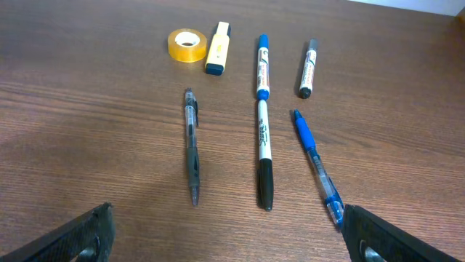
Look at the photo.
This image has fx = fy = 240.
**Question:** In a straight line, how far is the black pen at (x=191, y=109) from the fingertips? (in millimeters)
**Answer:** 187 millimetres.

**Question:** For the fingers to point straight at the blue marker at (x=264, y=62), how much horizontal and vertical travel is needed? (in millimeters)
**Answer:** 45 millimetres right, then 21 millimetres up.

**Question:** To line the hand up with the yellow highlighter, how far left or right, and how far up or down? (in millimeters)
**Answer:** 22 millimetres left, then 21 millimetres up.

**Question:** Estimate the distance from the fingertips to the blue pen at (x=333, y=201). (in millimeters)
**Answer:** 159 millimetres.

